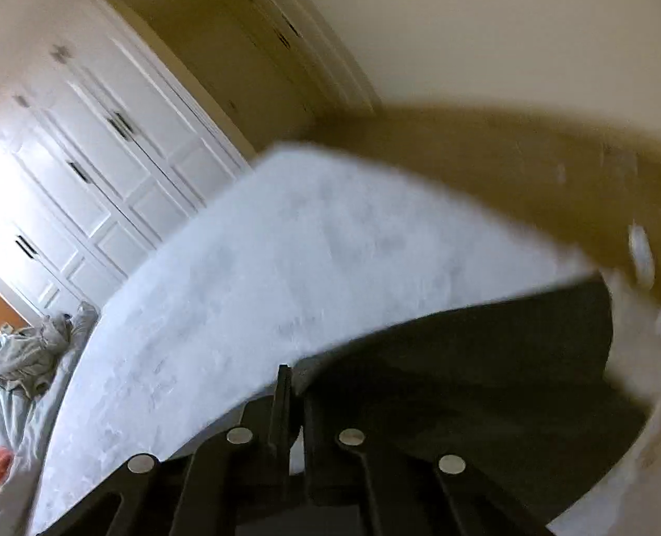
### Has the spot at (x=45, y=271) got more than 300 centimetres of space between it and the camera?
Nope

### how far away is the spot at (x=144, y=497) from the camera in this shot
The spot at (x=144, y=497) has a depth from the camera of 5.0 centimetres.

### Which one is farther, camera-wise: the spot at (x=332, y=173) or the spot at (x=160, y=379)?
Measured from the camera, the farther of the spot at (x=332, y=173) and the spot at (x=160, y=379) is the spot at (x=332, y=173).

### Determine whether the spot at (x=61, y=430) or the spot at (x=363, y=104) is closer to the camera.
Between the spot at (x=61, y=430) and the spot at (x=363, y=104), the lens is nearest to the spot at (x=61, y=430).

### In three-dimensional space, how far apart are the spot at (x=332, y=173) and the spot at (x=363, y=104)?
Straight-line distance, the spot at (x=332, y=173) to the spot at (x=363, y=104): 259.3 centimetres.

